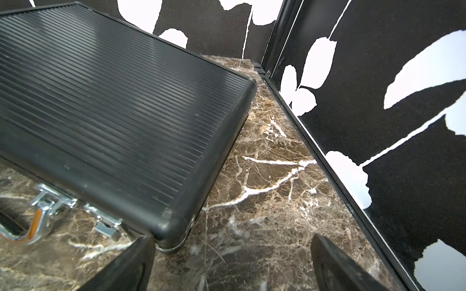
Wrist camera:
What is the two-direction offset between the gripper axis and the black briefcase near column 113, row 101? Round it. Answer in a sentence.

In its own frame, the gripper should go toward the black briefcase near column 113, row 101 by 4 inches to the left and 2 inches up.

What is the depth value of the black briefcase near column 113, row 101? Round it. Answer in a sentence.

In this image, the depth of the black briefcase near column 113, row 101 is roughly 6 inches.

